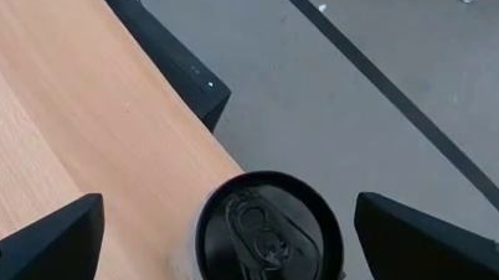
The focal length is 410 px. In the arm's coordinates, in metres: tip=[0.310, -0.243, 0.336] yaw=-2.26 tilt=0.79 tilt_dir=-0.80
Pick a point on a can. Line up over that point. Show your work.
Can: pixel (271, 247)
Spot straight below the gripper: (212, 235)
Gap right in the picture: about 0.021 m
Gap up in the picture: about -0.003 m
Picture right, in the arm's axes = (cos(yaw), sin(yaw)) = (cos(-2.26), sin(-2.26)) = (-0.636, -0.772)
Picture up, in the arm's axes = (-sin(yaw), cos(yaw)) = (0.772, -0.636)
Move = gap right * picture right + gap up * picture up = 0.021 * (-0.636, -0.772) + (-0.003) * (0.772, -0.636) = (-0.016, -0.014) m
New position = tip + move = (0.310, -0.243) + (-0.016, -0.014) = (0.294, -0.257) m
Distance to move = sqrt((-0.016)^2 + (-0.014)^2) = 0.021 m
Lined up before the move (within 0.02 m)? 0.021 >= 0.02, so no
